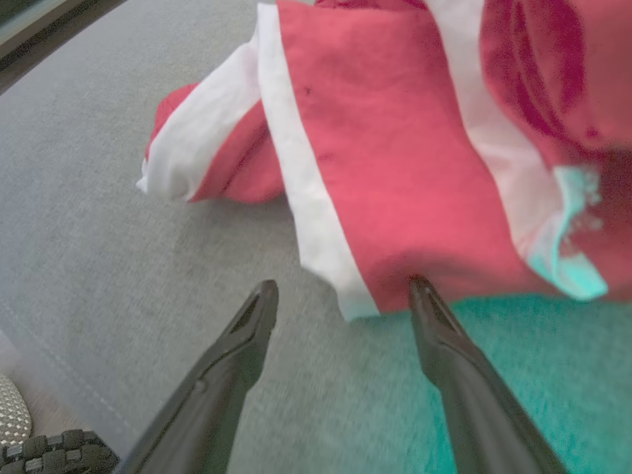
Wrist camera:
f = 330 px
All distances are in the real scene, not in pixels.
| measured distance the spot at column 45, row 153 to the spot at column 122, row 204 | 0.12 m |
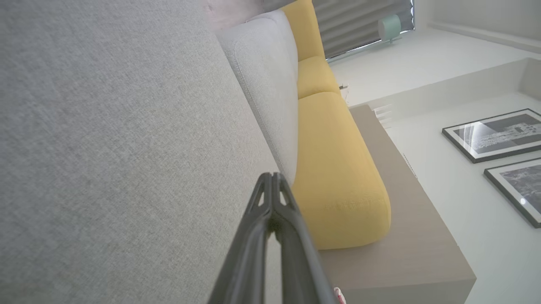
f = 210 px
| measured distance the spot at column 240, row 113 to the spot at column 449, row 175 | 1.57 m |
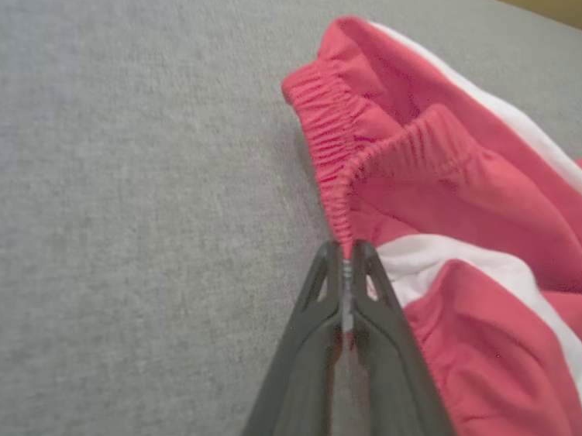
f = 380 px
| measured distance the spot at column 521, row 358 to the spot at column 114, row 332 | 0.11 m |
